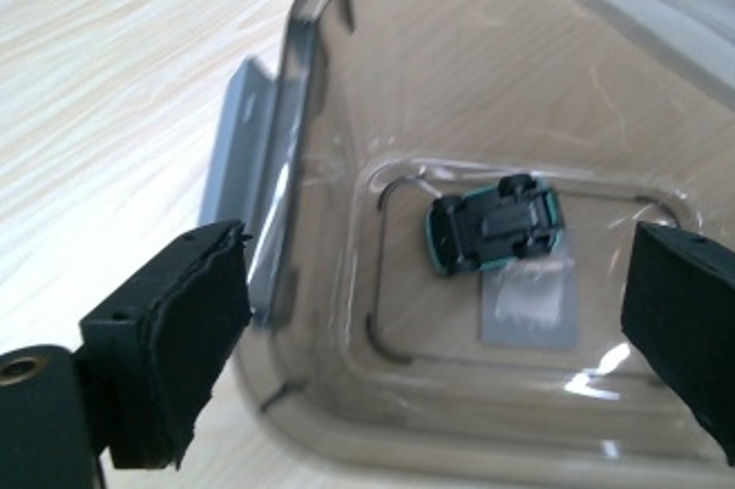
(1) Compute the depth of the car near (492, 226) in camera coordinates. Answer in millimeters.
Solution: roughly 234 mm
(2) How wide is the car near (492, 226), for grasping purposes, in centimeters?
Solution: roughly 3.8 cm
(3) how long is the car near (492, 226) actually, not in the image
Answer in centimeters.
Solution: roughly 6.9 cm
